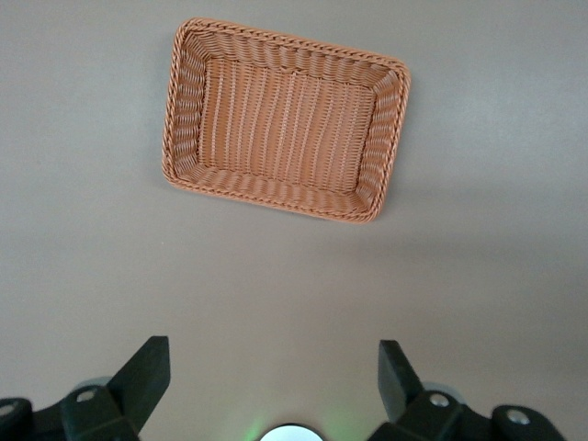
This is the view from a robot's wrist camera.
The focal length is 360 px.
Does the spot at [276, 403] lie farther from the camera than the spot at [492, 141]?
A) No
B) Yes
B
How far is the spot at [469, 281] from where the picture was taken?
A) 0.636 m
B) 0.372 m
A
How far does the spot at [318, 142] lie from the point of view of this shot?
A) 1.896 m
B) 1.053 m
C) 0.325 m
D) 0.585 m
D
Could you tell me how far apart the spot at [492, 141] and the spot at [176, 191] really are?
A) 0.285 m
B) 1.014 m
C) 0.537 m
C
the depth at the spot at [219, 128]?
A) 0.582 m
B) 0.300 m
A
